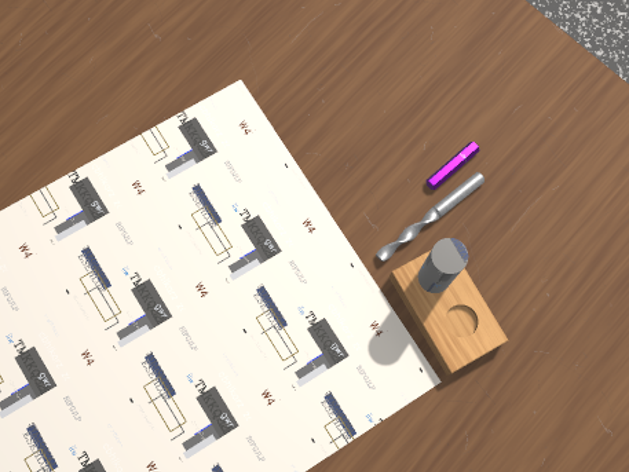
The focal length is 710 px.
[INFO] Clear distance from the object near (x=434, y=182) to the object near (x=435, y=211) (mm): 7 millimeters
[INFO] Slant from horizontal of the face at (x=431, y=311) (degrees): 0 degrees
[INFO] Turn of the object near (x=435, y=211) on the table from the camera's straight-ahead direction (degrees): 50 degrees
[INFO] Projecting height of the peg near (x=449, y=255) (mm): 44 millimeters
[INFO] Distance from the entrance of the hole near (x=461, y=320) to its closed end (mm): 4 millimeters
